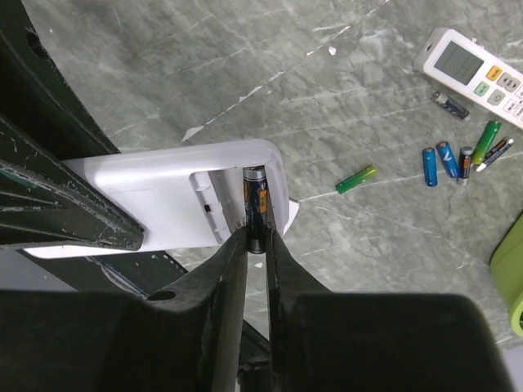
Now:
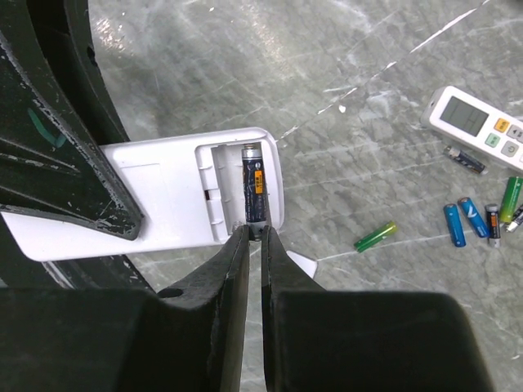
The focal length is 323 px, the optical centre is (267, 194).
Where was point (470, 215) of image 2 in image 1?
[446, 158]
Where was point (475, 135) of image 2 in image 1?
[465, 83]
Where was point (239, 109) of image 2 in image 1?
[218, 52]
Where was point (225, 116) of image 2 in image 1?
[202, 59]
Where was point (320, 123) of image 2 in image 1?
[308, 67]
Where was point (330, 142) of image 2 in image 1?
[317, 88]
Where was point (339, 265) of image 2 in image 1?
[320, 204]
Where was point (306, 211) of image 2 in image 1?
[290, 157]
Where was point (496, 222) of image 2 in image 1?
[468, 164]
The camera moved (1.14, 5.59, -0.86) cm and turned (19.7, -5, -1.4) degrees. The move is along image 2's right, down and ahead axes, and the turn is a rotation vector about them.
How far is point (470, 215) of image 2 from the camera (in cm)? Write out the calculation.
Same point in image 1: (446, 158)
Lens distortion: small
With the camera's turn undone = (446, 158) rotated by (-19.7, 5, 1.4) degrees = (490, 277)
Shift in y = 277 - 215 = 62 px
Pixels from centre = 277 - 194 = 83 px
Depth = (focal length × move down - pixels from centre × move ahead) / shift = (323 × 5.59 - 83 × (-0.86)) / 62 = (1805.57 - (-71.38)) / 62 = 1876.95 / 62 = 30.3 cm
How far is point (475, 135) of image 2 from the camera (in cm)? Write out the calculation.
Same point in image 1: (465, 83)
Lens distortion: small
With the camera's turn undone = (465, 83) rotated by (-19.7, 5, 1.4) degrees = (495, 200)
Shift in y = 200 - 135 = 65 px
Pixels from centre = 200 - 194 = 6 px
Depth = (focal length × move down - pixels from centre × move ahead) / shift = (323 × 5.59 - 6 × (-0.86)) / 65 = (1805.57 - (-5.16)) / 65 = 1810.73 / 65 = 27.9 cm
